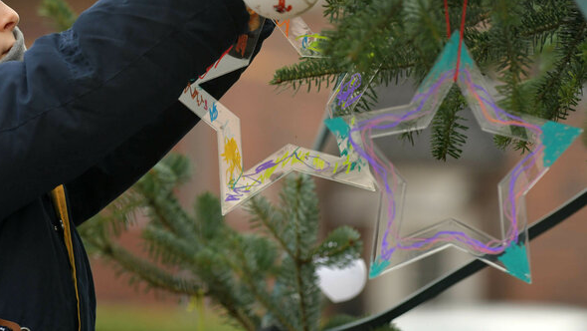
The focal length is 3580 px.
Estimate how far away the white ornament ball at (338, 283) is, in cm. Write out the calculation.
Edge pixels: (317, 282), (367, 273)
Physical size ≈ 5.9 cm
Size in the image = √((367 - 317)² + (282 - 273)²) = 51 px
Distance = focal length · physical size / size in the image = 3580 · 5.9 / 51 = 414.2 cm
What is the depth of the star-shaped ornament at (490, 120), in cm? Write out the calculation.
Edge pixels: (330, 130), (580, 130)
Physical size ≈ 24.5 cm
Size in the image = 580 - 330 = 250 px
Distance = focal length · physical size / size in the image = 3580 · 24.5 / 250 = 350.8 cm
